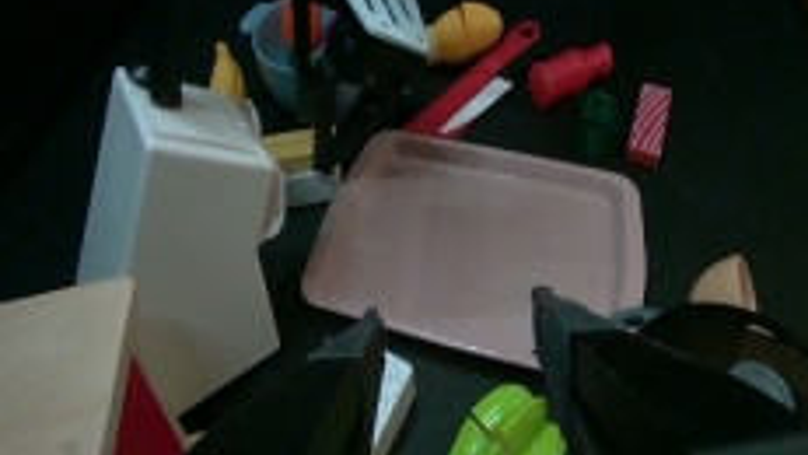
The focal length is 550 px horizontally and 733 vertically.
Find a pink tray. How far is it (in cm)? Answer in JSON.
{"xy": [449, 243], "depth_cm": 43.6}
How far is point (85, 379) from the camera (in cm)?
20.5
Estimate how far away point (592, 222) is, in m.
0.441
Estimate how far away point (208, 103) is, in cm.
33.0
